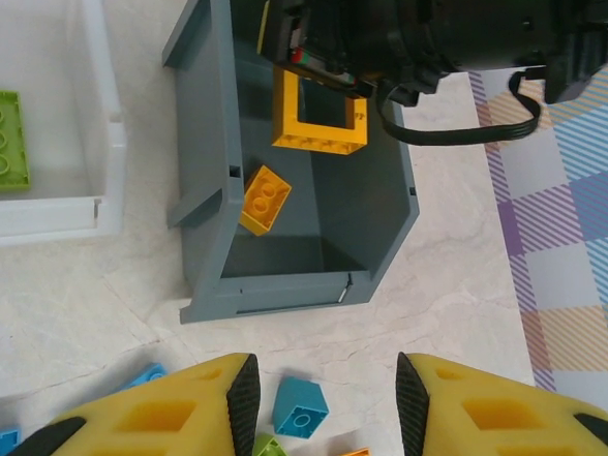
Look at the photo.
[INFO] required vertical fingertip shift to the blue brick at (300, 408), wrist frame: Down by 7.6 in
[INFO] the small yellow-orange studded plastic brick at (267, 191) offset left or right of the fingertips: Left by 1.9 in
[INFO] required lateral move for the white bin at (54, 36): Left
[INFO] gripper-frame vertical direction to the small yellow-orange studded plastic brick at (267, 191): Down
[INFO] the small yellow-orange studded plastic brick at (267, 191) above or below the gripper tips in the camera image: Above
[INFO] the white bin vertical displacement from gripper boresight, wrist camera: Up by 2.6 in
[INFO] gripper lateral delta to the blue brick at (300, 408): Left by 0.8 in
